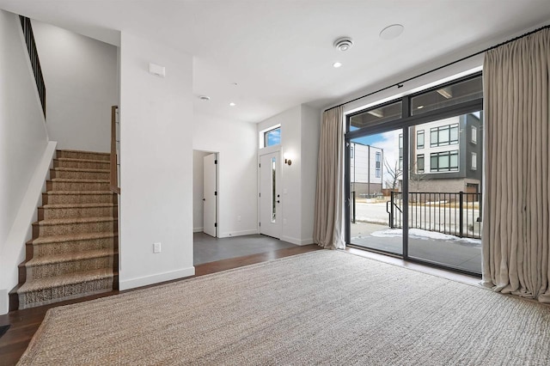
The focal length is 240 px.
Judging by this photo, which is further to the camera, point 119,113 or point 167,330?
point 119,113

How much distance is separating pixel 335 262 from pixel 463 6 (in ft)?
11.4

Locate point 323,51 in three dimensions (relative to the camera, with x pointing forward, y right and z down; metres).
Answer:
(3.20, 0.65, -1.74)

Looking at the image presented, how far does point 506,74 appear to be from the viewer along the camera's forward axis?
277cm

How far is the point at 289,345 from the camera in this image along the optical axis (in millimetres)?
1780

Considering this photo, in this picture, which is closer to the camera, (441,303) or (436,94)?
(441,303)

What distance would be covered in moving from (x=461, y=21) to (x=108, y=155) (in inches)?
221

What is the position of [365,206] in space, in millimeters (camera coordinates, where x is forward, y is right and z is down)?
(5020, 1889, 492)

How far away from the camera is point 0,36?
94.2 inches

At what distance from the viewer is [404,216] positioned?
13.0ft

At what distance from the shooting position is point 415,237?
4.50 meters

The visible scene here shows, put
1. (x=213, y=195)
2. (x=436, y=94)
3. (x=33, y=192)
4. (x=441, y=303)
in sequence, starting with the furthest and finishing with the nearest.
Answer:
(x=213, y=195) > (x=436, y=94) > (x=33, y=192) > (x=441, y=303)

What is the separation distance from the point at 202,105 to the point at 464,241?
224 inches

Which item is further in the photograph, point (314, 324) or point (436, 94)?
point (436, 94)

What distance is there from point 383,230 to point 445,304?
2884mm

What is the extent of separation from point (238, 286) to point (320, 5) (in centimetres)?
317

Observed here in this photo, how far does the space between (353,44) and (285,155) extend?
2.87 m

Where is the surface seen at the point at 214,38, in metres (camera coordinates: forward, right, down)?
(2.93, -0.74, -1.76)

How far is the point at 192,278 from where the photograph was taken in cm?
310

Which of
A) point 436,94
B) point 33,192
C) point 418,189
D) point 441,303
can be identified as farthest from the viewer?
point 418,189

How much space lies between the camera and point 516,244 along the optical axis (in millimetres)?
2664

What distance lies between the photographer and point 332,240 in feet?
15.9

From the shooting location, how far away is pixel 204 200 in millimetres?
6766
